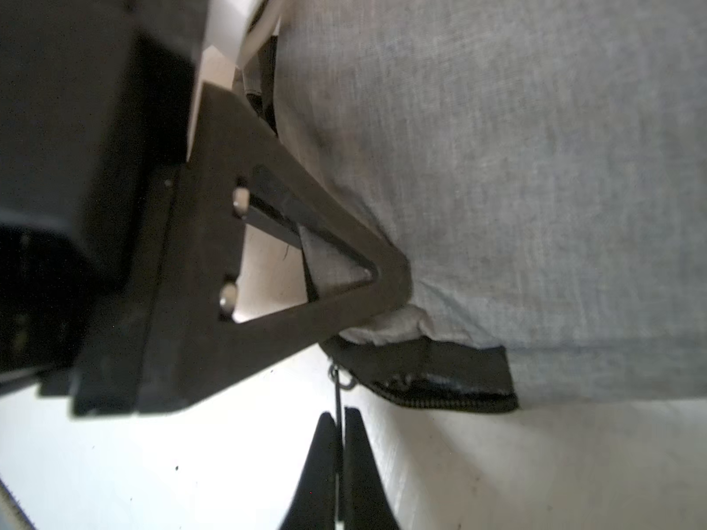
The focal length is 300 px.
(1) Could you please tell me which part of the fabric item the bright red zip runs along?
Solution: The zip is actually black, not red, and it runs along the edge and corner of the fabric item.
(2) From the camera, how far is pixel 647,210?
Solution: The distance between the lens and pixel 647,210 is 3.4 inches.
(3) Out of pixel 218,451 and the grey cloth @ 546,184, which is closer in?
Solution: Of the grey cloth @ 546,184 and pixel 218,451, the one nearer the lens is the grey cloth @ 546,184.
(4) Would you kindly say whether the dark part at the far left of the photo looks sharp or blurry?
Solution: The dark part at the far left looks blurry and out of focus.
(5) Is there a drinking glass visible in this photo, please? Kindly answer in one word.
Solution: No
